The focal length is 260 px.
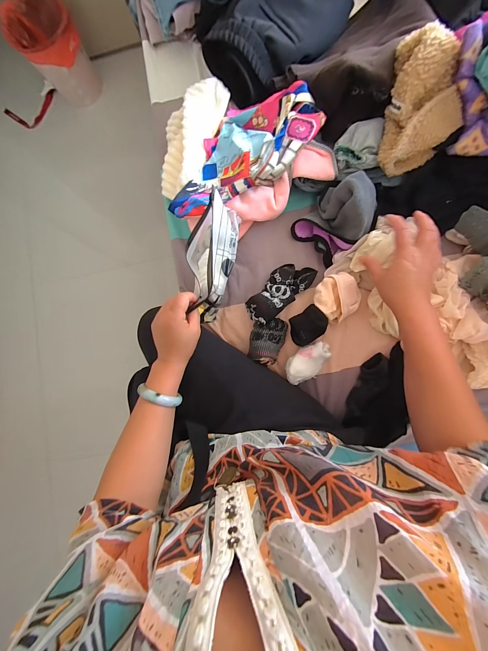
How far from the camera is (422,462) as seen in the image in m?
0.25

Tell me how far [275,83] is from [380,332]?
56.1 centimetres

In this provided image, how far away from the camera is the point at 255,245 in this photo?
55.4cm

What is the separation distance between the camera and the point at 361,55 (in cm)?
44.0

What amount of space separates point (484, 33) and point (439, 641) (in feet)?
2.31

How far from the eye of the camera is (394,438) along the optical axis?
46.2 cm

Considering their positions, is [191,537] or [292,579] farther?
[191,537]

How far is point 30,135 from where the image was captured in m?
1.29

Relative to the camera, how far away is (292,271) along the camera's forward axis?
50.5cm

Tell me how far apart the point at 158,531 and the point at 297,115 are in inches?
26.28

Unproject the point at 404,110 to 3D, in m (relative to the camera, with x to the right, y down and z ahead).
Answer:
(0.265, -0.354, 0.423)

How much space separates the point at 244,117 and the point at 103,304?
1.62 metres

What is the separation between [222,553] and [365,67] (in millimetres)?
685

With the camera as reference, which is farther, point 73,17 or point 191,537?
point 73,17

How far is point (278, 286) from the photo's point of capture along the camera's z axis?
49.3 centimetres

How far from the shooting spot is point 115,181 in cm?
171.9

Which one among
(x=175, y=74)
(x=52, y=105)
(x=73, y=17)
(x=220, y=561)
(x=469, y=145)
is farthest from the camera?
(x=52, y=105)

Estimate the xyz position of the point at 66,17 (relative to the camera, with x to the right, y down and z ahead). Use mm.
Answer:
(-717, -1239, 1033)

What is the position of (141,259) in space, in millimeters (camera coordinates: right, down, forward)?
(-838, -540, 2089)

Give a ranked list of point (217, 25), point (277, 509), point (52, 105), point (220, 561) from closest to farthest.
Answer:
point (220, 561) → point (277, 509) → point (217, 25) → point (52, 105)

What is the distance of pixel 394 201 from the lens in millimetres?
517

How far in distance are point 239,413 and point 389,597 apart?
283 mm

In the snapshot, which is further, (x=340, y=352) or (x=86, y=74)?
(x=86, y=74)
